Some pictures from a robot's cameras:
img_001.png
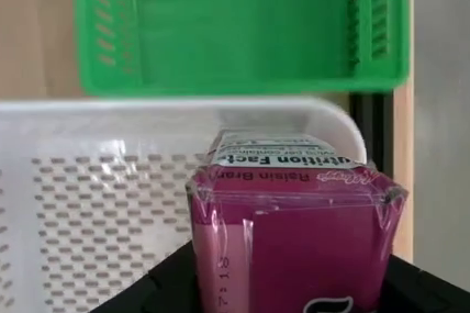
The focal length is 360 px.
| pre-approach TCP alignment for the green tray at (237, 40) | Left by 1.6 centimeters and up by 6.3 centimeters. |
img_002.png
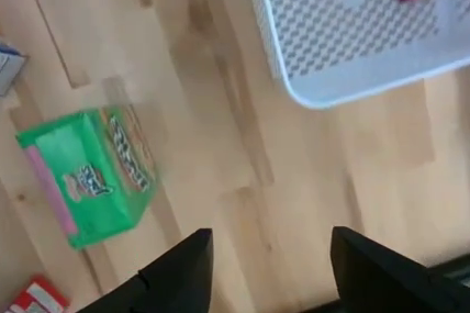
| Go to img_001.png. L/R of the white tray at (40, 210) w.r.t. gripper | Left. |
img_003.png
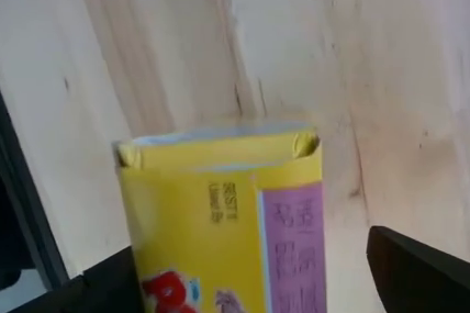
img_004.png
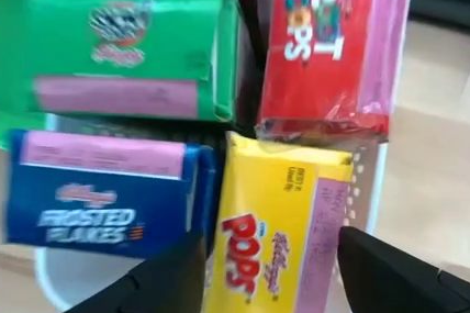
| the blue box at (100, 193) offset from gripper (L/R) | Left by 5.7 centimeters. |
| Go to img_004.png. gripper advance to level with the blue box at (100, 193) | 0.9 centimeters. |
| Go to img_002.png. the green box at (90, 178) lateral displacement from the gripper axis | Left by 9.8 centimeters. |
